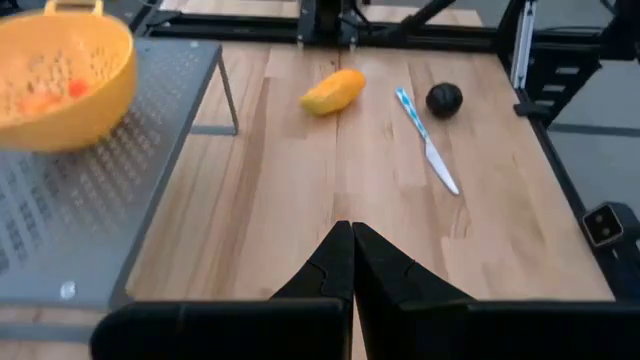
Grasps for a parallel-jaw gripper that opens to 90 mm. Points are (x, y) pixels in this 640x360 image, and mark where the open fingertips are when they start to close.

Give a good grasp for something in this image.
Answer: [[420, 97], [464, 112]]

